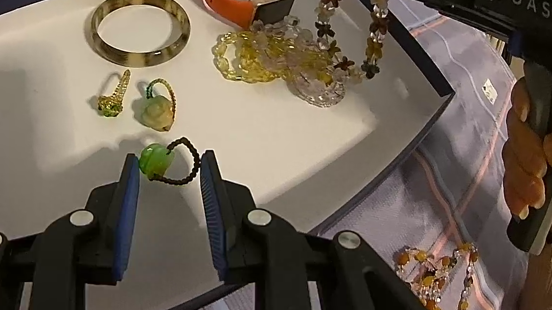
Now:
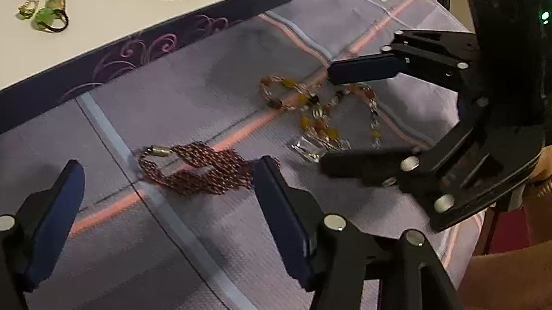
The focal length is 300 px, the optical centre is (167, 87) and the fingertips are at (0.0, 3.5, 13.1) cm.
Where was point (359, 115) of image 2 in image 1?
[459, 285]
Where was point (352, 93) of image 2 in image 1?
[462, 258]
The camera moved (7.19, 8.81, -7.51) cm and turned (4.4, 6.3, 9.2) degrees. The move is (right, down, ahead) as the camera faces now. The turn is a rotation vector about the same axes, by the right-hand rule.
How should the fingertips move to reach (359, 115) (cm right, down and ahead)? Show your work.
Same point in image 1: (459, 285)
Lens distortion: too large to triangulate
Estimated depth ≈ 17.9 cm
Right of the camera ≈ 13.5 cm
Down from the camera ≈ 2.0 cm
Offset = (right, down, depth) - fingertips = (13.5, 2.0, 17.9) - (0.0, 3.5, 13.1) = (13.5, -1.5, 4.8) cm
If I closed now, would that point be between the fingertips? no
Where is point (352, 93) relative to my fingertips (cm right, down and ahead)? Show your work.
Same point in image 1: (462, 258)
Lens distortion: too large to triangulate
Estimated depth ≈ 19.2 cm
Right of the camera ≈ 13.7 cm
Down from the camera ≈ 0.4 cm
Offset = (right, down, depth) - fingertips = (13.7, 0.4, 19.2) - (0.0, 3.5, 13.1) = (13.7, -3.1, 6.1) cm
If I closed now, would that point be between the fingertips? no
